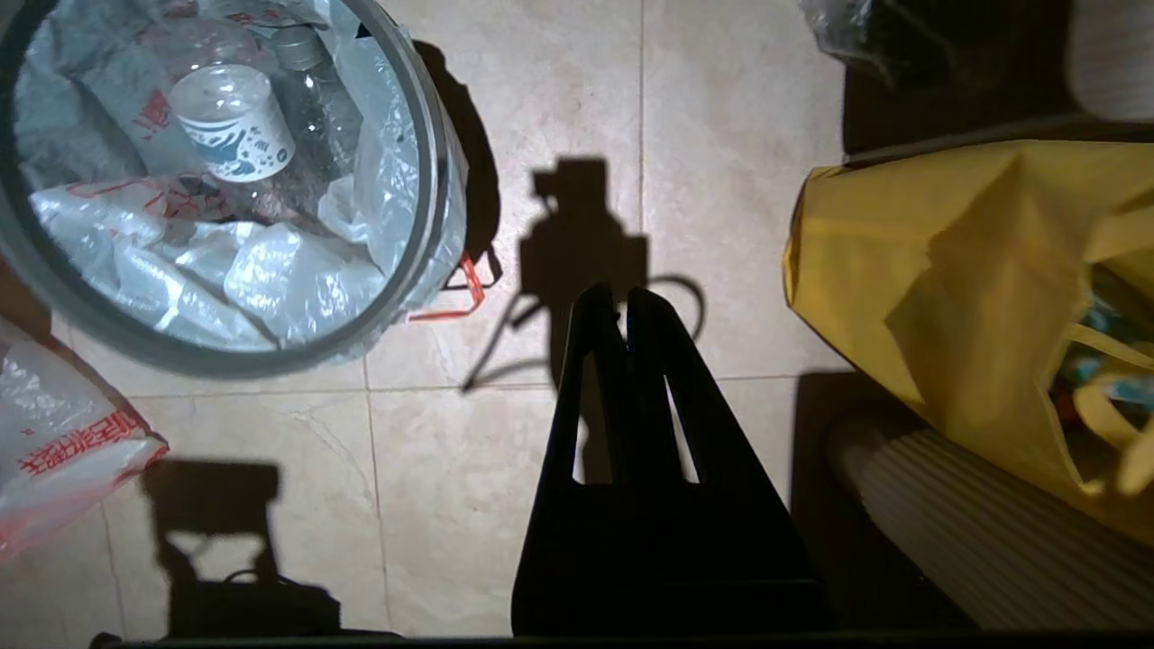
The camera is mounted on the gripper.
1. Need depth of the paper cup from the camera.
39.2 centimetres
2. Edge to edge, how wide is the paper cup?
6.1 centimetres
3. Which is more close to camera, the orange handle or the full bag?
the full bag
